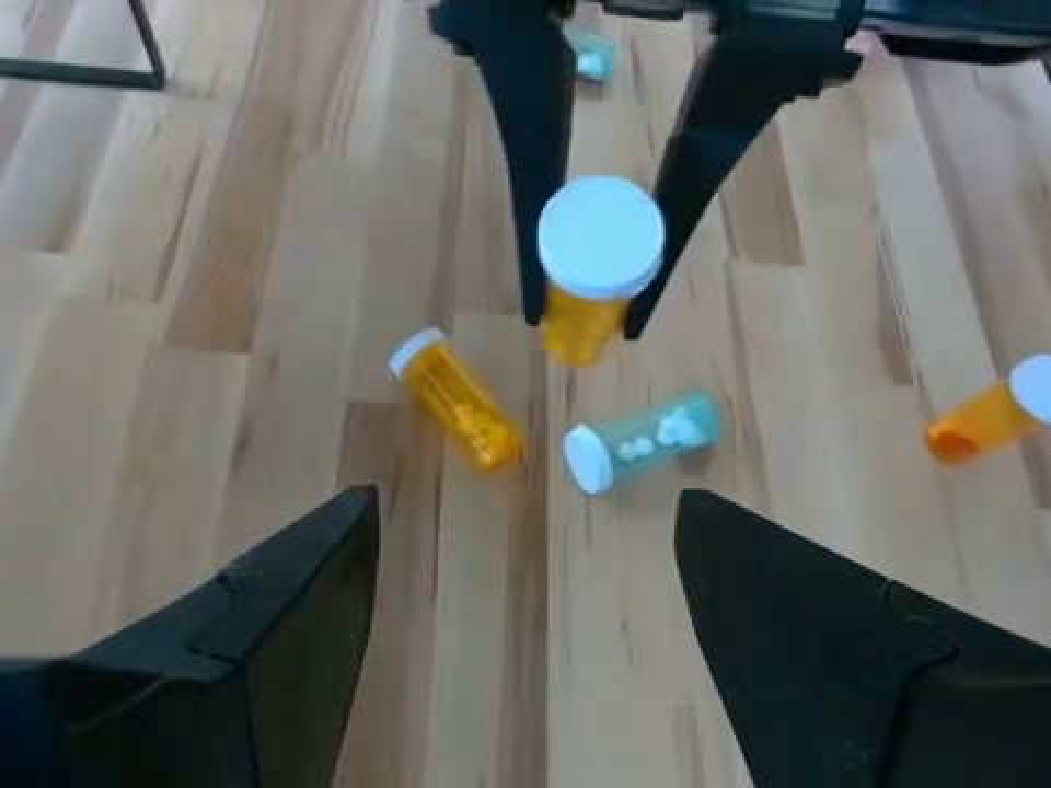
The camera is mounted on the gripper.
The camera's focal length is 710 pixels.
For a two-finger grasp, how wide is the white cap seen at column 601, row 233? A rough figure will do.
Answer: 26 millimeters
